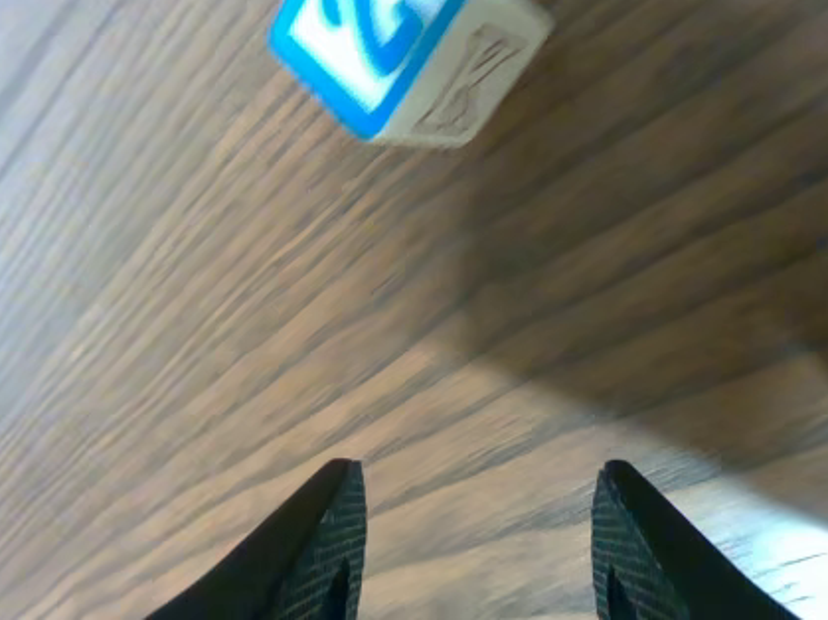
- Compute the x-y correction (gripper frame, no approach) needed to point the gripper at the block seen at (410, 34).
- It's 0.9 centimeters to the left and 6.1 centimeters up in the gripper's frame.
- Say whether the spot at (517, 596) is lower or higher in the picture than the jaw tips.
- The spot at (517, 596) is lower in the picture.
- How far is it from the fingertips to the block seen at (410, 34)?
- 6.9 centimeters, roughly.
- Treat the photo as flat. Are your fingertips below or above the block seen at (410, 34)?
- In the photo, the fingertips are below the block seen at (410, 34).
